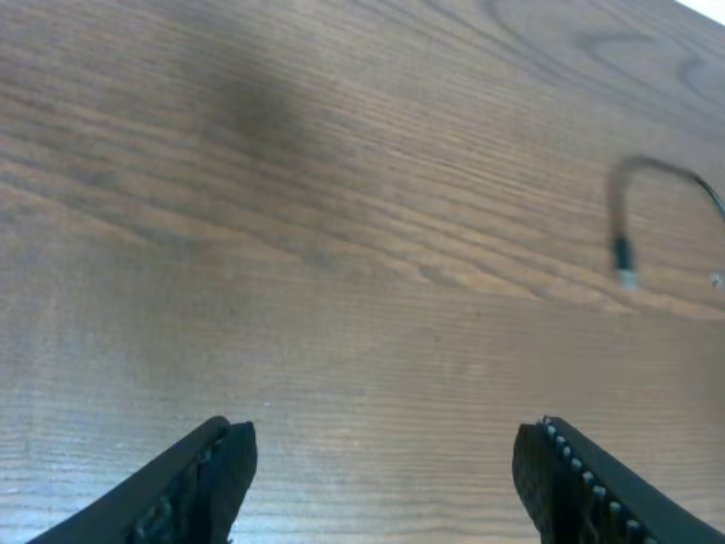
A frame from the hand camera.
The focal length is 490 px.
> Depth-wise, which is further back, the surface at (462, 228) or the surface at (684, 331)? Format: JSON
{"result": "surface at (684, 331)"}
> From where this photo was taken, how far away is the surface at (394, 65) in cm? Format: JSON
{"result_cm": 35.7}
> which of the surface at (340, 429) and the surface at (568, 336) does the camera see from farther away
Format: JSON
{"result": "surface at (568, 336)"}
